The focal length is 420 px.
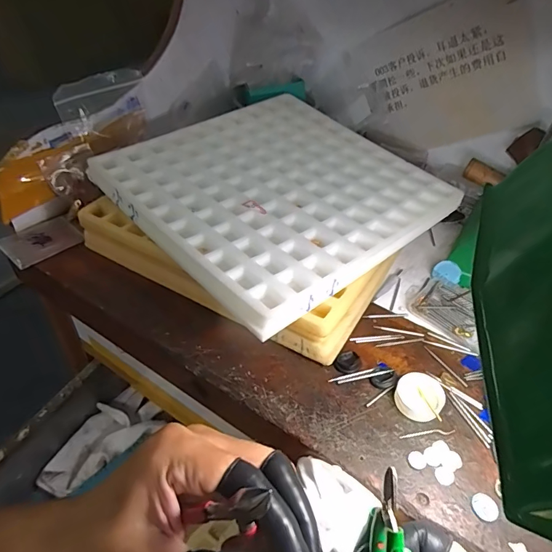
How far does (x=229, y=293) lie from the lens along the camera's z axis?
0.948 ft

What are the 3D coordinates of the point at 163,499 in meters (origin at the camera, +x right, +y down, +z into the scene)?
(-0.052, 0.105, 0.200)

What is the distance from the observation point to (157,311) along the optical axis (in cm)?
34.8

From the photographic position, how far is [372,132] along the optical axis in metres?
0.54

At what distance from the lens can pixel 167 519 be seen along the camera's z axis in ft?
0.65

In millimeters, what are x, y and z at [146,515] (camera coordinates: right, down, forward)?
(-60, 112, 199)

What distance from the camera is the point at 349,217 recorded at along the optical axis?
36.7 centimetres

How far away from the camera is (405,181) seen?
0.41 m

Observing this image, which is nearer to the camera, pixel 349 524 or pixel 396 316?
pixel 349 524

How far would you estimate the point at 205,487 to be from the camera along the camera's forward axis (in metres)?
0.20

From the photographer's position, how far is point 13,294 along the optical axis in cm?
156.4

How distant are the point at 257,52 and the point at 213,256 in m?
0.33

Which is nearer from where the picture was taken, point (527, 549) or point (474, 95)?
point (527, 549)

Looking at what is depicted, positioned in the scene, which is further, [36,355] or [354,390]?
[36,355]

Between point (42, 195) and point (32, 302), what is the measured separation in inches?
51.40

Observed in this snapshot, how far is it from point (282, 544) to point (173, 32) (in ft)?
1.59

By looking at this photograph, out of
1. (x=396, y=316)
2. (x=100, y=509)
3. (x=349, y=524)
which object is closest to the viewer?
(x=100, y=509)

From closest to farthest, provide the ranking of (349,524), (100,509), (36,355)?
(100,509) → (349,524) → (36,355)

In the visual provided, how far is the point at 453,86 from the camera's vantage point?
0.48 meters

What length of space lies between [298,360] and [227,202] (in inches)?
6.00

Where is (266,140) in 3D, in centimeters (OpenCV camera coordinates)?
(-0.9, -14.7, 45.5)

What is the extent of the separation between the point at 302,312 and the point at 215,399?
9.1 centimetres

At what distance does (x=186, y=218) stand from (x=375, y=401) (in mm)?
206
